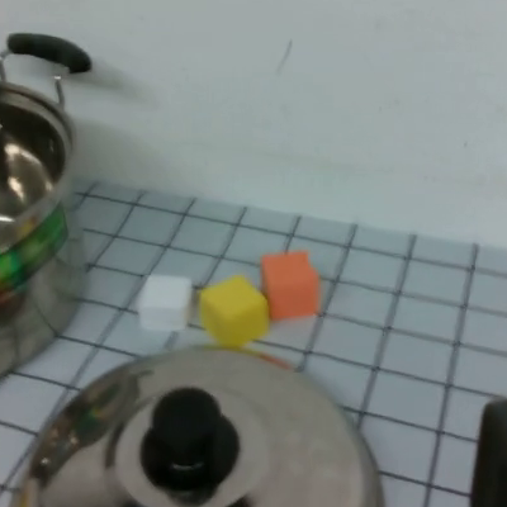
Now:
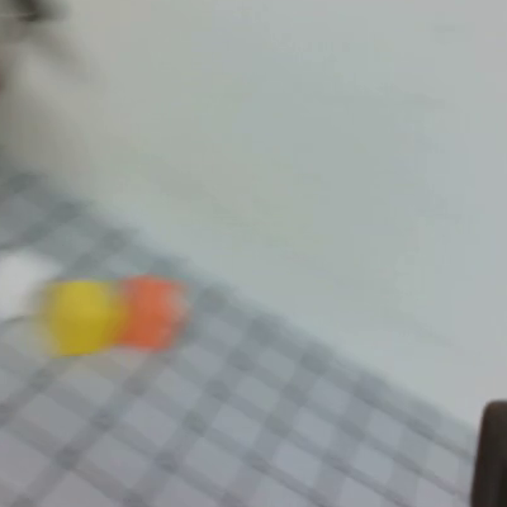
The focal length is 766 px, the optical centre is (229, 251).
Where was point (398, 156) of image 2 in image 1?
[477, 52]
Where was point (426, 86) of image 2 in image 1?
out of view
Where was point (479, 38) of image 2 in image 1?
out of view
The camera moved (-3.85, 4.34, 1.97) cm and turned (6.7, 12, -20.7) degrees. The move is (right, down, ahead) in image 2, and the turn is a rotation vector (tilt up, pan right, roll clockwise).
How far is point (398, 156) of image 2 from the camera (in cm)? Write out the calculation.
Same point in image 1: (477, 52)
Lens distortion: small
Without the rotation = (477, 52) rotated by (-6.7, -12, 20.7) degrees = (344, 217)
Disparity in y = 217 − 156 = 61 px
Pixels from centre = 217 − 251 = -34 px
Depth = (focal length × move down − pixels from centre × move ahead) ÷ disparity = (766 × 4.34 − (-34) × 1.97) ÷ 61 = (3324.44 − (-66.98)) ÷ 61 = 3391.42 ÷ 61 = 55.6 cm
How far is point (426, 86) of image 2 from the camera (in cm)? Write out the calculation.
Same point in image 1: out of view, so can't triangulate
Depth by eye ≈ 53.3 cm
